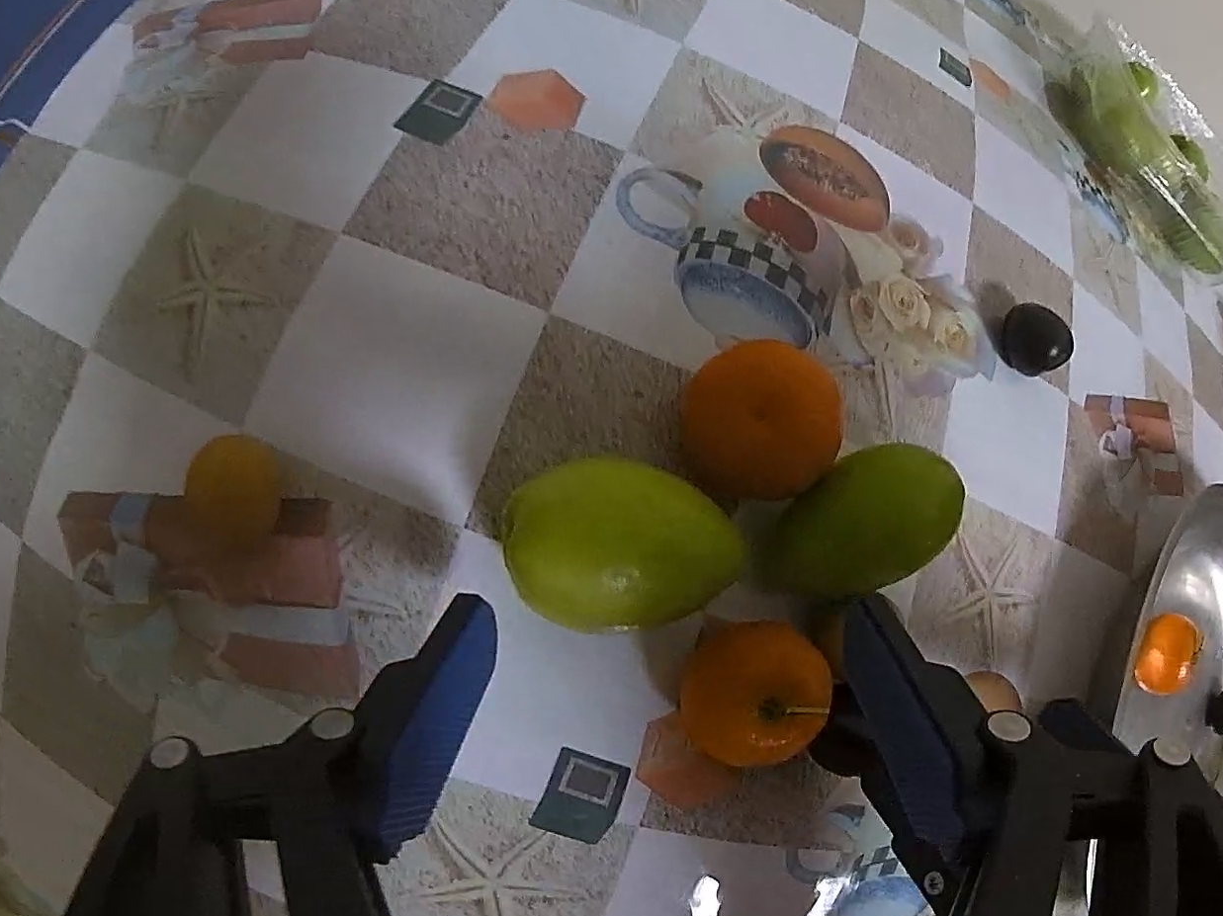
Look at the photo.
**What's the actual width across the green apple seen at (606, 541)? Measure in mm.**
36 mm

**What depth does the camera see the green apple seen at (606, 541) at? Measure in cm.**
11.8 cm

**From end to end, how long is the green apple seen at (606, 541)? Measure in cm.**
5.2 cm

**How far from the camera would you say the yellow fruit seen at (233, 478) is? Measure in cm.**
11.2 cm

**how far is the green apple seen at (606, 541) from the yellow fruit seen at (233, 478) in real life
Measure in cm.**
8.7 cm

